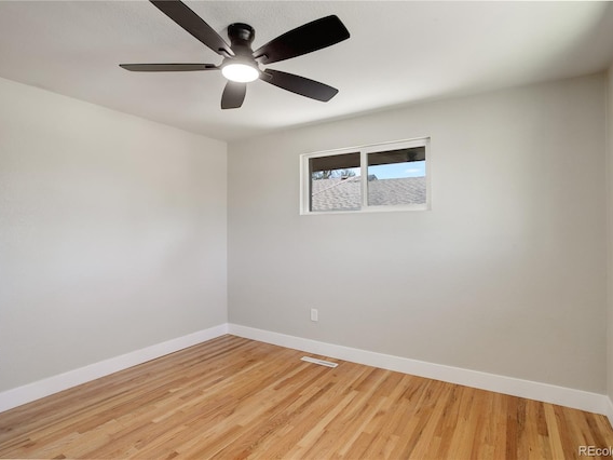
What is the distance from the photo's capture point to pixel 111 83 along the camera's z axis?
2448 millimetres

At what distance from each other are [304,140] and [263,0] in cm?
205

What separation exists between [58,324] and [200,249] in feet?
4.96

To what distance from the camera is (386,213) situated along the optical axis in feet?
10.2

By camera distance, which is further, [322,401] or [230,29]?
[322,401]

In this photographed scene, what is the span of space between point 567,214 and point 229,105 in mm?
2496

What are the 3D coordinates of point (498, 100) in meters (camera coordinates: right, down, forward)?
(1.49, -1.01, 2.61)

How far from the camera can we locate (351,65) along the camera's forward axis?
2.21m

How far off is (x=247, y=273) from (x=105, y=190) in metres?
1.75

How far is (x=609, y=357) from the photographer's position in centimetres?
224

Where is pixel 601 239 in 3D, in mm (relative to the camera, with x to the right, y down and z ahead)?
(2014, 63, 2292)

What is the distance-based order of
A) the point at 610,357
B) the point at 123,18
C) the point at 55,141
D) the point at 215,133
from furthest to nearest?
the point at 215,133, the point at 55,141, the point at 610,357, the point at 123,18

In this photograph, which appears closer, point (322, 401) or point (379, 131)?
point (322, 401)

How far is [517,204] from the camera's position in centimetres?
254

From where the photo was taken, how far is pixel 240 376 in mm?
2898

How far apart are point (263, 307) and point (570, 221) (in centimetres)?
296

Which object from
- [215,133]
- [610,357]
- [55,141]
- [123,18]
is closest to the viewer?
[123,18]

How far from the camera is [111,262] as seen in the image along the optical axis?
3.00m

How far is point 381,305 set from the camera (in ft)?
10.3

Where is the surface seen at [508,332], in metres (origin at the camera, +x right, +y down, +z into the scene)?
(1.56, 0.79, 2.58)

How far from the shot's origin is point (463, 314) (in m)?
2.75

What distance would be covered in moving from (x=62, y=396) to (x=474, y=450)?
2.91 metres
